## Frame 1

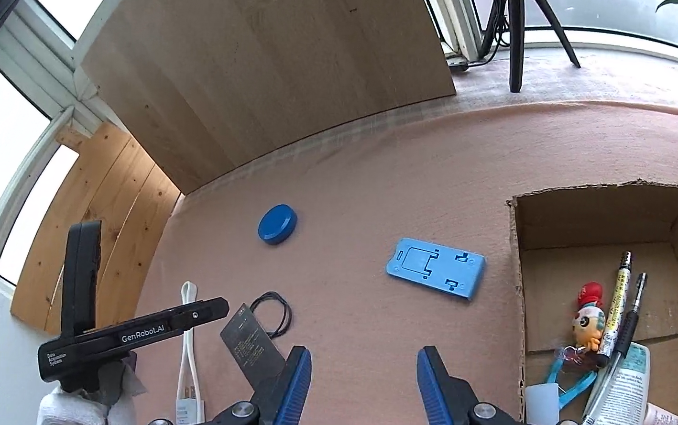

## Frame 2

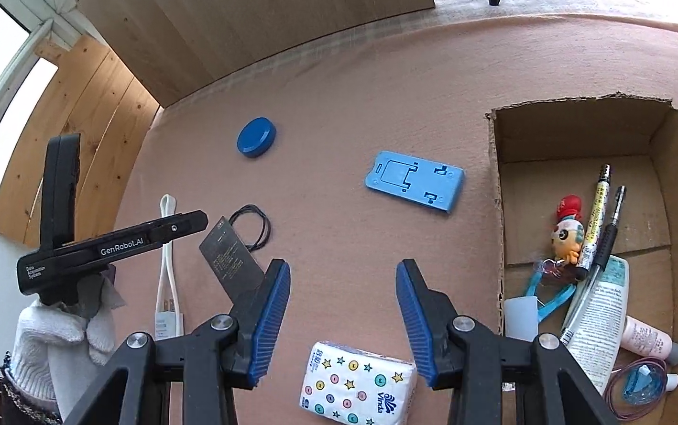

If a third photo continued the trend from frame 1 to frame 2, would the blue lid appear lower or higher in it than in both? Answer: higher
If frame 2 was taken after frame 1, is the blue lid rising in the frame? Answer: yes
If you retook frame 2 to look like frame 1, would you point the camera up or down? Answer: up
